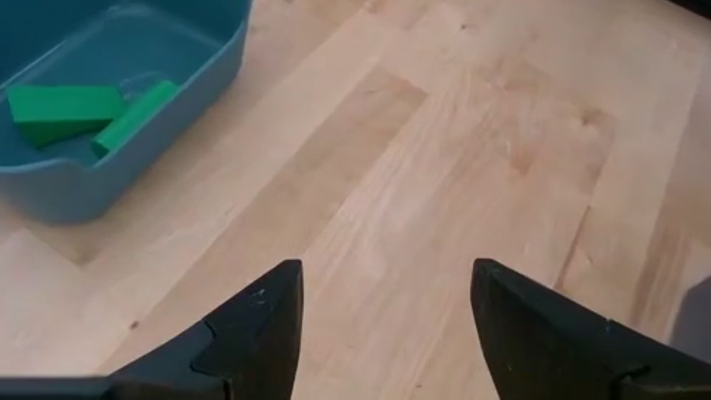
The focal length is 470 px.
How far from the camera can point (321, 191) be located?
0.306 meters

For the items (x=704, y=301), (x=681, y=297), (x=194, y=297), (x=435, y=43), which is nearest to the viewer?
(x=194, y=297)

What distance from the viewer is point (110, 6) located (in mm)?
346

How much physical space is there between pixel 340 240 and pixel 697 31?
0.429 metres

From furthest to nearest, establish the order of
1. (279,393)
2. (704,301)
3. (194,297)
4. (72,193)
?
1. (704,301)
2. (194,297)
3. (72,193)
4. (279,393)

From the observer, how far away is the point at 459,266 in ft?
0.966

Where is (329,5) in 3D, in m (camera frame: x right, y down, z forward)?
(-0.023, -0.165, 0.402)

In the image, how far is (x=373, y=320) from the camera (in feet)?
0.878

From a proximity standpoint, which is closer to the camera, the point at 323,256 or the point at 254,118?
the point at 323,256

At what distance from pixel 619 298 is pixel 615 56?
0.781 ft

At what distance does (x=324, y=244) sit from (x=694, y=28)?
1.439 ft

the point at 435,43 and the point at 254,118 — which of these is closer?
the point at 254,118

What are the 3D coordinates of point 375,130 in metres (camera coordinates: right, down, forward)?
(0.014, -0.049, 0.340)

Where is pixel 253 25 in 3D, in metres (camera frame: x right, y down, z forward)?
(-0.082, -0.139, 0.375)

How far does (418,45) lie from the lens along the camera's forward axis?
15.48 inches

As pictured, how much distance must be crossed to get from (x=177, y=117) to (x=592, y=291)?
10.94 inches

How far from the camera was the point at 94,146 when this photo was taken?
0.269m

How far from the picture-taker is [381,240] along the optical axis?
0.967 ft

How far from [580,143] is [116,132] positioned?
324 millimetres

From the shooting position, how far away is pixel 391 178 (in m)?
0.321

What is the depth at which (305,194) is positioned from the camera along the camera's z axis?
0.303 m

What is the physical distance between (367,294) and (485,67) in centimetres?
22.4
